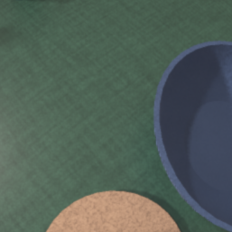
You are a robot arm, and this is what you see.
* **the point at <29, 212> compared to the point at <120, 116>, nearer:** point at <29, 212>
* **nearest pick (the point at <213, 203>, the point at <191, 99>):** point at <213, 203>
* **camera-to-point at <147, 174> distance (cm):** 16.2
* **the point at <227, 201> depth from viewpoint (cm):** 14.9
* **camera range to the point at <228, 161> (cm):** 16.5
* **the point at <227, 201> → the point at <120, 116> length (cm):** 9.0
